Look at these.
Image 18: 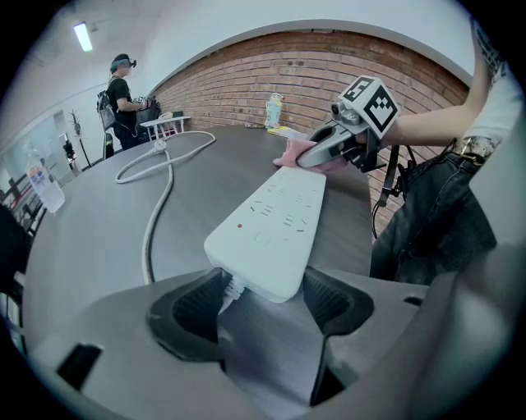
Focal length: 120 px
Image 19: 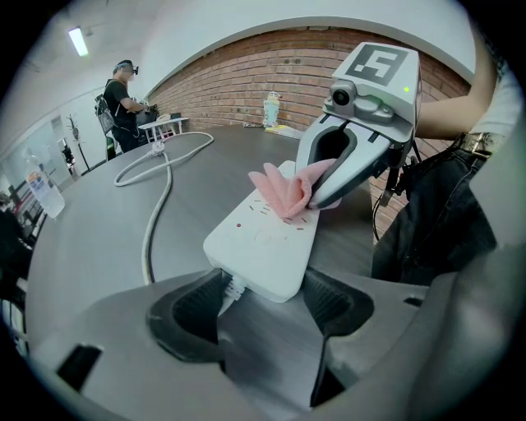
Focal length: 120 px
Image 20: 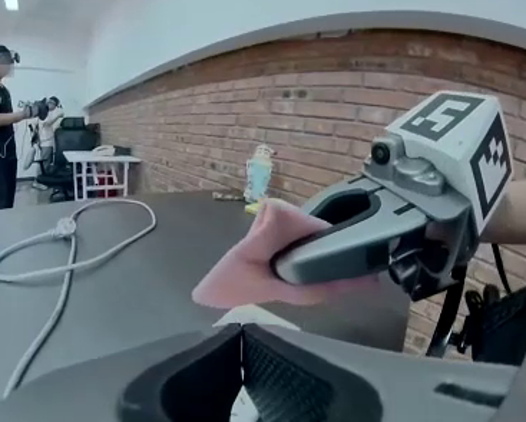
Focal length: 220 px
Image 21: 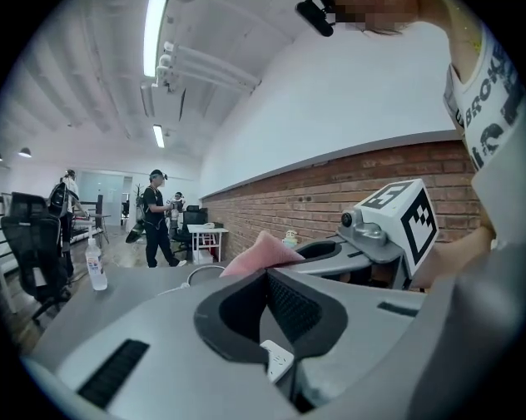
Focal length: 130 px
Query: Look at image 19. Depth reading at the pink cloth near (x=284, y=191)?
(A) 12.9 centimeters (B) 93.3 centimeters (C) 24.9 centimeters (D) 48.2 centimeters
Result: A
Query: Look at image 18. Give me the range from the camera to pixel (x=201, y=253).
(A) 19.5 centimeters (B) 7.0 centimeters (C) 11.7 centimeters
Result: C
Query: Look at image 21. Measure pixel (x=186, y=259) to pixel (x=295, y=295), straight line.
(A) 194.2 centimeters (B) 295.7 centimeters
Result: B
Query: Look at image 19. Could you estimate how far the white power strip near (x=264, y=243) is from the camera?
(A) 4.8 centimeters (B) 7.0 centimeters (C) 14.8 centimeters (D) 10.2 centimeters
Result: D
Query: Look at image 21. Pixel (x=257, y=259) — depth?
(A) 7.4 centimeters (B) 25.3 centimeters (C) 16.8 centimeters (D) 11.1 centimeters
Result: D
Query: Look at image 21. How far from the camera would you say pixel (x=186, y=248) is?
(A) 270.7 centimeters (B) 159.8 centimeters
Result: A
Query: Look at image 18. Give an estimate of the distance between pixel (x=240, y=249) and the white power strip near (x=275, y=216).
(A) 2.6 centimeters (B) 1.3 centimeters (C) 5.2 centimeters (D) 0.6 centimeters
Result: C
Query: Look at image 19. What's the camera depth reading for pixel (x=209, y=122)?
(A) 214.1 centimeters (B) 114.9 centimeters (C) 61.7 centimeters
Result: B
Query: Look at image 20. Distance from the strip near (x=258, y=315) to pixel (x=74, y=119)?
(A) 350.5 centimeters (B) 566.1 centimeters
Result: A
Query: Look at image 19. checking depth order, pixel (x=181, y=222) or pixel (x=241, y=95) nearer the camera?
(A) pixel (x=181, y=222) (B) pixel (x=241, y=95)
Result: A
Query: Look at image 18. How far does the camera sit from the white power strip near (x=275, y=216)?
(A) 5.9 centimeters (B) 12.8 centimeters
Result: B
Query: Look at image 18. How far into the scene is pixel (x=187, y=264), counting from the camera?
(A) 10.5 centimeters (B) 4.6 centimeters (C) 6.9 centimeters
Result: A
